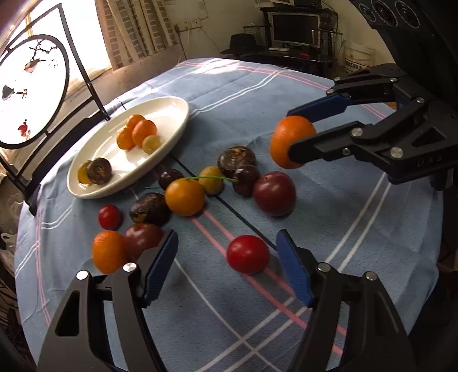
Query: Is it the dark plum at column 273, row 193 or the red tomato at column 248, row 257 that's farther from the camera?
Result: dark plum
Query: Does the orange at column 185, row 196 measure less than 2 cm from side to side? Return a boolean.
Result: false
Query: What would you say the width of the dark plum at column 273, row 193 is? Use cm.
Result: 3.6
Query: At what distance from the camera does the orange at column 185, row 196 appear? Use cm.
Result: 15.4
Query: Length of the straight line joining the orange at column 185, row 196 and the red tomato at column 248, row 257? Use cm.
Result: 7.7
